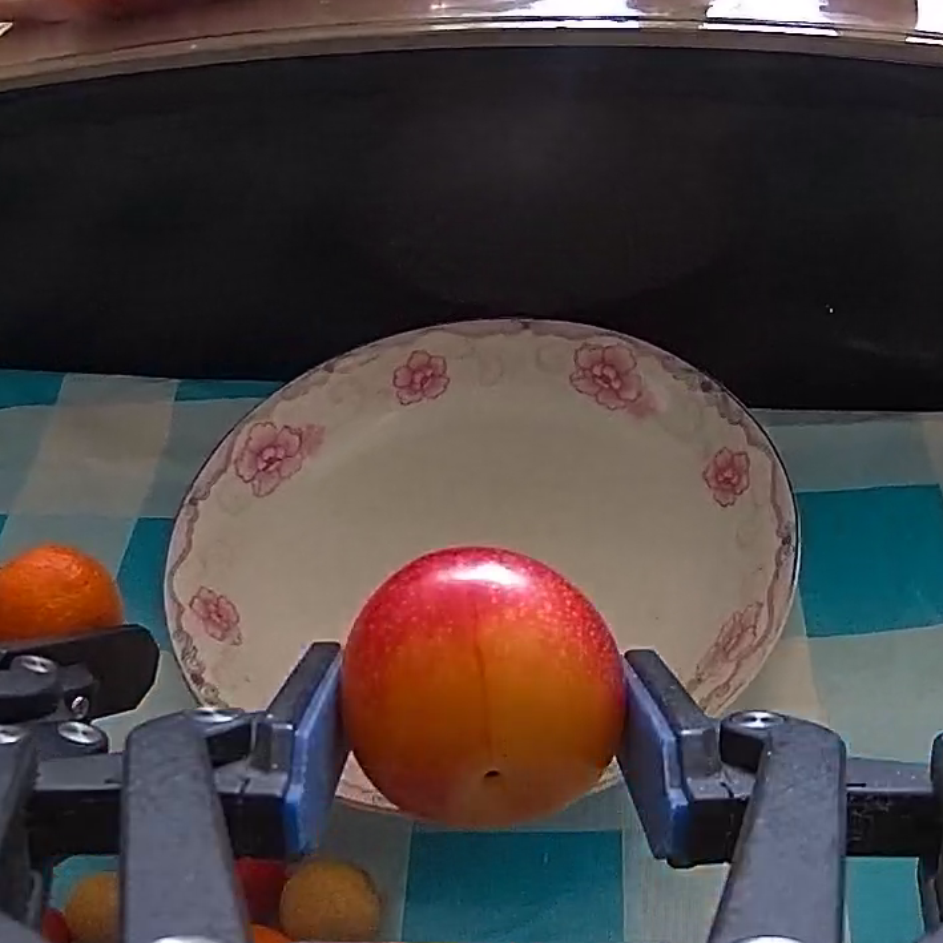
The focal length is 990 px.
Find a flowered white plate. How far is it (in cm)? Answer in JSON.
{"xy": [583, 448], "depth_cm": 32.6}
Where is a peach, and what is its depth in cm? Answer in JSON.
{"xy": [479, 665], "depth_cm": 11.8}
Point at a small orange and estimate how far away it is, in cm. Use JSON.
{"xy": [43, 593], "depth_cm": 19.4}
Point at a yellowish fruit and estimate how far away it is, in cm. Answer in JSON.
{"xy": [331, 899], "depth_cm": 21.9}
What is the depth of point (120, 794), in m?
0.086
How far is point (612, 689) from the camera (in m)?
0.124
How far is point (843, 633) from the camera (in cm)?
27.4
